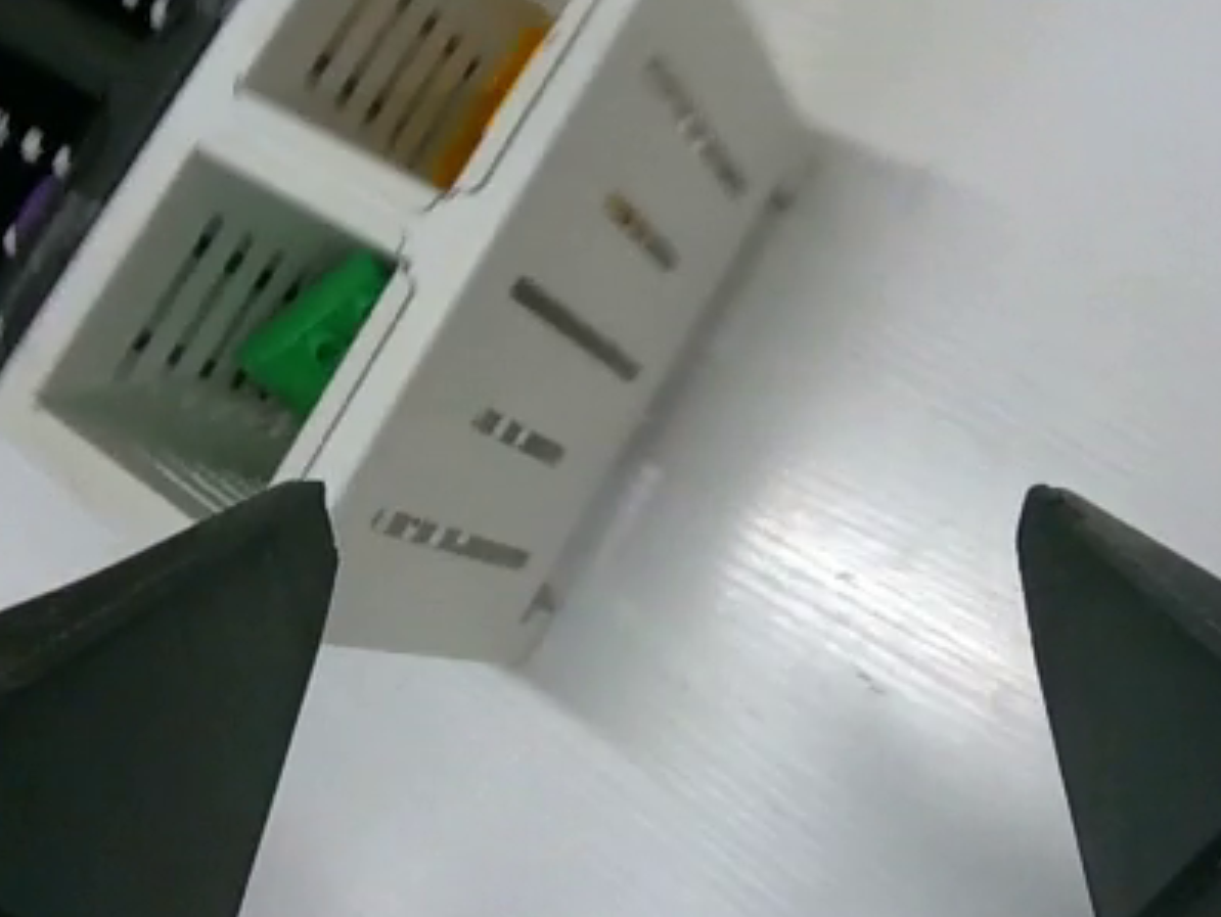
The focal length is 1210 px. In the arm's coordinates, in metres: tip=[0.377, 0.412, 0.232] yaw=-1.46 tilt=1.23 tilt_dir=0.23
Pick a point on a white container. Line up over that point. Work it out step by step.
White container: at (569, 299)
Going straight down, the gripper lands at: (934, 667)
Offset right in the picture ≈ -0.071 m
Offset up in the picture ≈ 0.082 m
Picture right, in the arm's axes = (cos(yaw), sin(yaw)) = (cos(-1.46), sin(-1.46)) = (0.111, -0.994)
Picture up, in the arm's axes = (-sin(yaw), cos(yaw)) = (0.994, 0.111)
Move = offset right × picture right + offset up × picture up = -0.071 × (0.111, -0.994) + 0.082 × (0.994, 0.111) = (0.074, 0.080) m
Goal = tip + move = (0.377, 0.412) + (0.074, 0.080) = (0.451, 0.492) m
Length of the move = √(0.074² + 0.080²) = 0.109 m
Lined up already (within 0.02 m)? 0.109 ≥ 0.02, so no
